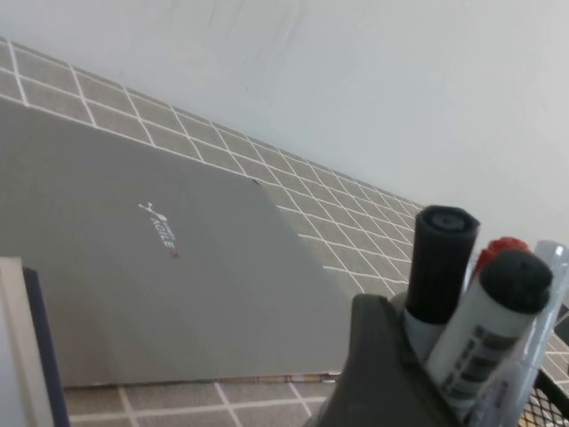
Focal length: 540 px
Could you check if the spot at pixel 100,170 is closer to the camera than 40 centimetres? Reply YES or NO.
YES

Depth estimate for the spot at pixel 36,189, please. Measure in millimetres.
approx. 282 millimetres

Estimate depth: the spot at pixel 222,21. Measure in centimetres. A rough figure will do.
approx. 49 centimetres

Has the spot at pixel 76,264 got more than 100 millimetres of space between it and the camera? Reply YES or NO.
YES

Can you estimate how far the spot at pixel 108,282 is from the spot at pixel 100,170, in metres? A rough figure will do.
approx. 0.11 metres

